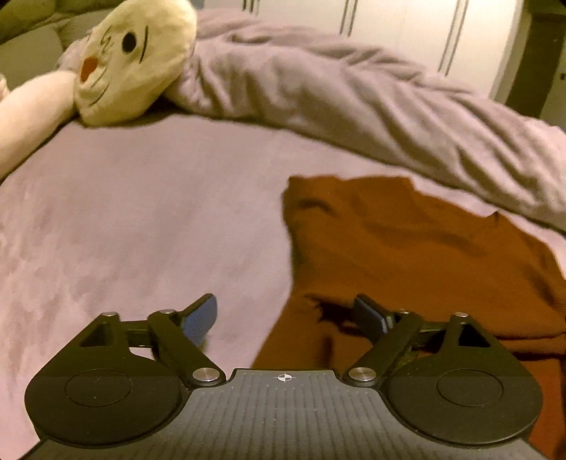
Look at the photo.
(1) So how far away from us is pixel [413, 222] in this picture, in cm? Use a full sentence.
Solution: The estimated depth of pixel [413, 222] from the camera is 28.8 cm.
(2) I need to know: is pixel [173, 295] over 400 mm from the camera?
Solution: Nope.
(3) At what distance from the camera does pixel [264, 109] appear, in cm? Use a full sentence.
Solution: Pixel [264, 109] has a depth from the camera of 40.7 cm.
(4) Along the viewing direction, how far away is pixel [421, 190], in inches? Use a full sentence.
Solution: The distance between the lens and pixel [421, 190] is 13.9 in.
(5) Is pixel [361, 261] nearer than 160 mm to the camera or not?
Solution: Nope.
